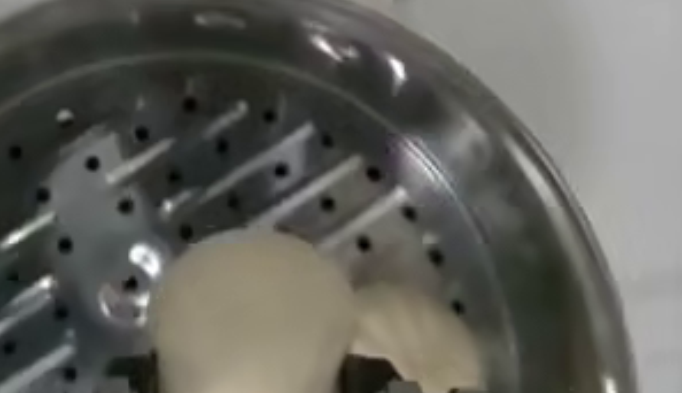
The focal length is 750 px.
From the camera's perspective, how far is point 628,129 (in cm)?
54.1

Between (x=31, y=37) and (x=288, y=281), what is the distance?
4.60 inches

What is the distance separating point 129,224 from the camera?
0.304 metres

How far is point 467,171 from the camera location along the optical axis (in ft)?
1.017

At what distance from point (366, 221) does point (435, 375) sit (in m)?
0.076

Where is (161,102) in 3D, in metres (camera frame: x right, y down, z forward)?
(-0.078, -0.041, 0.316)

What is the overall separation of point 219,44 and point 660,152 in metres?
0.354

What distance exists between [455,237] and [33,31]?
0.194 m

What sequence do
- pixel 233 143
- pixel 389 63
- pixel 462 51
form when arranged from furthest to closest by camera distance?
pixel 462 51, pixel 233 143, pixel 389 63

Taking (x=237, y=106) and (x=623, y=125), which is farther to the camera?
(x=623, y=125)

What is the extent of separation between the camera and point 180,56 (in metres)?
0.308

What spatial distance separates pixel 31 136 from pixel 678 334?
1.412ft

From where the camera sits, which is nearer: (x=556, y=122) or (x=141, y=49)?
(x=141, y=49)

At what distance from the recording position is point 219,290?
22.4cm

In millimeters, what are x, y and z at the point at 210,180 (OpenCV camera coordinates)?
(-57, -7, 316)

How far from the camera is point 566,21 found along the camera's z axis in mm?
537

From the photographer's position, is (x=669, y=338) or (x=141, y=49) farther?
(x=669, y=338)

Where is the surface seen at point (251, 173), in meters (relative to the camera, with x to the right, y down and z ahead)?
(-0.039, -0.010, 0.321)

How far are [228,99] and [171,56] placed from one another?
32mm

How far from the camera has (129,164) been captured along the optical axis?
12.14 inches

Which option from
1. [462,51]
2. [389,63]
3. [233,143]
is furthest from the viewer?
[462,51]

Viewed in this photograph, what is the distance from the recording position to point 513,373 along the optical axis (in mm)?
307

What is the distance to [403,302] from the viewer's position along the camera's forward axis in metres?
0.299
